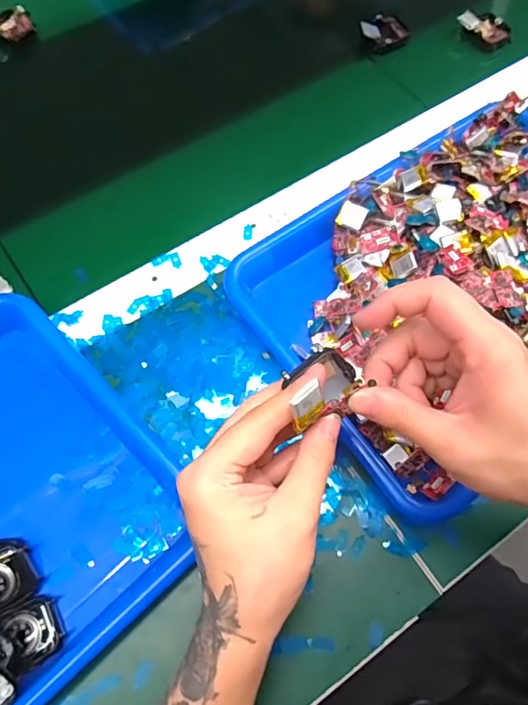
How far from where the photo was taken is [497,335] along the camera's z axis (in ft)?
0.708

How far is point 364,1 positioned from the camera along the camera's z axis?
3.517 feet

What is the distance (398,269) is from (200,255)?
0.166m

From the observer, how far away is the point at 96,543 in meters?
0.316

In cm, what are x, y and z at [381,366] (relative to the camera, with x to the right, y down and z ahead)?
(6.5, 0.9, 25.5)

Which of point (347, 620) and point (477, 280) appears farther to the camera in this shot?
point (477, 280)

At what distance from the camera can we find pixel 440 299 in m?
0.223

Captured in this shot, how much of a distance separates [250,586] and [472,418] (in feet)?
0.436

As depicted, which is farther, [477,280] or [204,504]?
[477,280]

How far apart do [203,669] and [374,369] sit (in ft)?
0.568

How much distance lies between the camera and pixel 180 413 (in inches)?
14.05

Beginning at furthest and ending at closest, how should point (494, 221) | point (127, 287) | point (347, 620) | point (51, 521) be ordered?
point (127, 287) → point (494, 221) → point (51, 521) → point (347, 620)

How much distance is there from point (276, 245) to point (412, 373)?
0.175 m

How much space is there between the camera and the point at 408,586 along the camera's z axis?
11.93 inches

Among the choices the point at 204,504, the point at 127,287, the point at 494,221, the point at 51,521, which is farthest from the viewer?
the point at 127,287

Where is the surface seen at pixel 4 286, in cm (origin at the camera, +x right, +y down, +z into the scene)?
(-20.8, -5.1, 40.0)

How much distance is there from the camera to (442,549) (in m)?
0.313

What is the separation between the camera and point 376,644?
287mm

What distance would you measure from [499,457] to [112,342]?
292 mm

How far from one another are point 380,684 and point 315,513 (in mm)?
257

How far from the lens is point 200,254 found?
416mm

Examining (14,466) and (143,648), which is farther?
(14,466)

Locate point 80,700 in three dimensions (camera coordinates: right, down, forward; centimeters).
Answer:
(-11.6, 22.1, 28.4)
